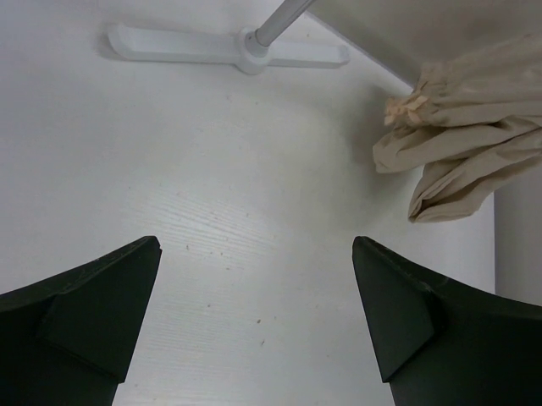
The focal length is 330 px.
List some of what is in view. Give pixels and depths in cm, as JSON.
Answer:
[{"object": "trousers", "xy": [465, 144], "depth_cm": 42.7}]

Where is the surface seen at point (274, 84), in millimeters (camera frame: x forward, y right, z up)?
(487, 2, 182)

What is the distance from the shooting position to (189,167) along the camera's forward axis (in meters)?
0.401

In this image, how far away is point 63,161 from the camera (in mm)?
335

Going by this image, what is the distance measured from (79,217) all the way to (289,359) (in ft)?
0.993

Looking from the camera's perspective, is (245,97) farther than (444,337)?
Yes

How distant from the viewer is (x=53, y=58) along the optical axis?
34.5 centimetres

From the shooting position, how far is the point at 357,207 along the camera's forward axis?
0.533 metres

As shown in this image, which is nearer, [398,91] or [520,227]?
[398,91]

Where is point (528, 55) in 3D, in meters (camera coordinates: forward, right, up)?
(0.388, 0.301, 0.180)

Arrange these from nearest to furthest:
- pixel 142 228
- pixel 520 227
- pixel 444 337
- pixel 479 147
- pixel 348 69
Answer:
pixel 444 337
pixel 142 228
pixel 479 147
pixel 348 69
pixel 520 227

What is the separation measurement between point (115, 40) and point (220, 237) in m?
0.253

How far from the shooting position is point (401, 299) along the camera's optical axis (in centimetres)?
9.7

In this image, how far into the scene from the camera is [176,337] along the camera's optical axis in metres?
0.363

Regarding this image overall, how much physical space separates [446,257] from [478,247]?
0.122m

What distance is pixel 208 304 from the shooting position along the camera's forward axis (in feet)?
1.269

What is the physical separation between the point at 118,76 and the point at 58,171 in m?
0.128

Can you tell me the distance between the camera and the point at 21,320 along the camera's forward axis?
0.218 feet
